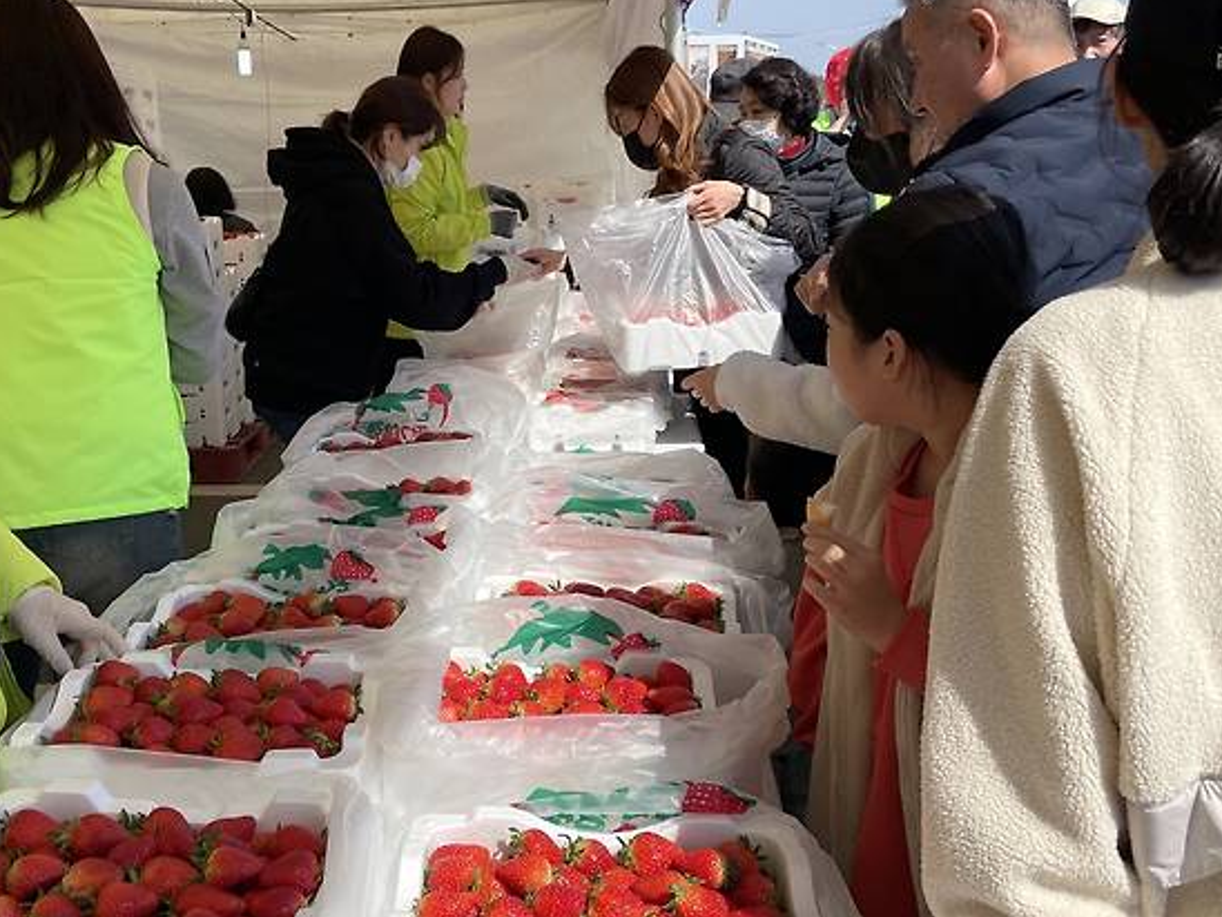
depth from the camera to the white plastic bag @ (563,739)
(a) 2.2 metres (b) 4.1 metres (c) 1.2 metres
(a) 2.2 metres
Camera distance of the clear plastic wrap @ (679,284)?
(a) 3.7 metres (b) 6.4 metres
(a) 3.7 metres
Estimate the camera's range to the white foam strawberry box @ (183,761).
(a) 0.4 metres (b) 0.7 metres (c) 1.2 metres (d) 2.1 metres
(d) 2.1 metres
